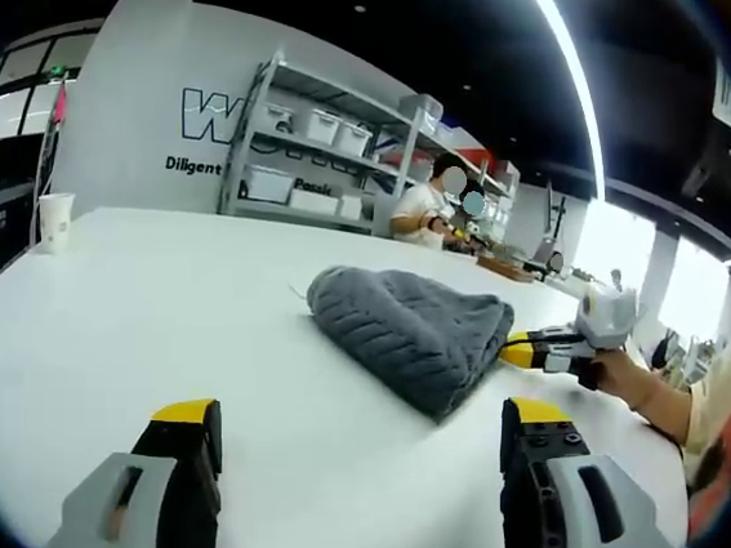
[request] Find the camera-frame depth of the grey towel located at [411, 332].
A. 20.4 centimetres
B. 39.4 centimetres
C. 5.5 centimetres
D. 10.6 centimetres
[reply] A
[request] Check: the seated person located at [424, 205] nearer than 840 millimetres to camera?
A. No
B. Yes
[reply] A
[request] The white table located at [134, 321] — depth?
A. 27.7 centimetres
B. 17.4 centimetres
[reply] B
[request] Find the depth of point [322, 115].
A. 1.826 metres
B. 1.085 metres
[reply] A
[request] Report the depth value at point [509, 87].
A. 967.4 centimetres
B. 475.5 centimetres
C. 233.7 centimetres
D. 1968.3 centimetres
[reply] C
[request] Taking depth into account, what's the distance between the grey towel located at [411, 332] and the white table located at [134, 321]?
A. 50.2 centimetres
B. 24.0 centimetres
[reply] B
